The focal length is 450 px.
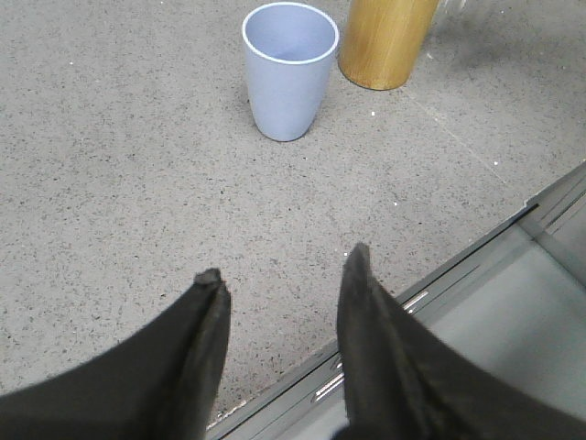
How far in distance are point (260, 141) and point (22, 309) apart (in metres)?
0.238

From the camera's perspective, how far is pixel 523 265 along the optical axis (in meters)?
1.316

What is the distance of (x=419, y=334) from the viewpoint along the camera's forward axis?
0.286 ft

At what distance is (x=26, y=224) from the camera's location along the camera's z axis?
36.6cm

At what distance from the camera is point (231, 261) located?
36.2cm

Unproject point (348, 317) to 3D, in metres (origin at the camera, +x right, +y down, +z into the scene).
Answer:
(0.014, 0.030, 0.115)

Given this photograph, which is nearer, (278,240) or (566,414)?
(566,414)

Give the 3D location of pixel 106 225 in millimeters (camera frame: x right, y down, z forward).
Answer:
(-154, 21, 371)

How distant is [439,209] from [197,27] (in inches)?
13.47

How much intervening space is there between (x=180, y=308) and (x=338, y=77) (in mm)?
437

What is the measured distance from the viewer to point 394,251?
379 mm

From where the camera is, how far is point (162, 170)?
0.407m

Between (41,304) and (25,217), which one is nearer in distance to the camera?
(41,304)

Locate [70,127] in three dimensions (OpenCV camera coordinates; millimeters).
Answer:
(-210, -67, 425)

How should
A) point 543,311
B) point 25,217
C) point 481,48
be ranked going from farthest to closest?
point 543,311, point 481,48, point 25,217

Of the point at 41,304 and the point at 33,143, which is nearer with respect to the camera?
the point at 41,304

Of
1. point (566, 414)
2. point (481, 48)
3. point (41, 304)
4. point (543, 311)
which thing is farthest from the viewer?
point (543, 311)

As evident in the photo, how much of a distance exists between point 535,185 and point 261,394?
0.316 m

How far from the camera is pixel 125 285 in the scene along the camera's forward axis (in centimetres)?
34.4

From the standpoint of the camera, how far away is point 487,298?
49.19 inches

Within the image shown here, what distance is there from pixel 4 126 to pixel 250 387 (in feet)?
1.080

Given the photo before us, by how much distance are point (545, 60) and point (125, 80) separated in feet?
1.581

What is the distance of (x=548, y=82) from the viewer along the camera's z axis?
0.519 meters
